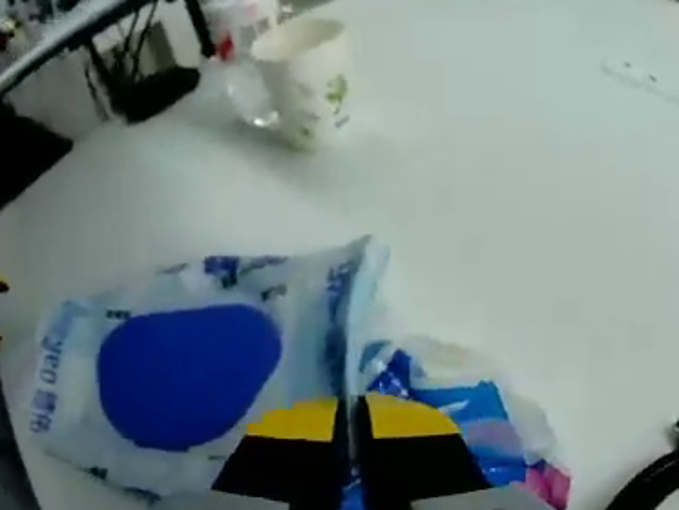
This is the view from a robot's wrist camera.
> Of pixel 418,311 and pixel 22,95, which lies nearer to the camera? Answer in a sentence.
Of pixel 418,311 and pixel 22,95, the one in front from the camera's view is pixel 418,311.
> In this image, which is closer: pixel 115,212 or pixel 192,419? Answer in a sentence.
The nearer to the camera, of pixel 115,212 and pixel 192,419, is pixel 192,419.
> Which of pixel 373,68 and pixel 625,130 is at the front, depth-wise? Answer in a sentence.
In this photo, of pixel 373,68 and pixel 625,130, the one closer to the camera is pixel 625,130.
> From this vantage point, how far off is pixel 367,191? Tell me briefly.
Looking through the camera, pixel 367,191 is about 9.4 inches away.
> Between pixel 418,311 and pixel 192,419, how far is it? Tell me briefly.
The 3D distance between pixel 192,419 and pixel 418,311 comes to 4.5 inches.
> How far from pixel 625,130 is pixel 373,68? Answer in a sentence.
In the real scene, pixel 373,68 and pixel 625,130 are separated by 9.5 inches, point to point.
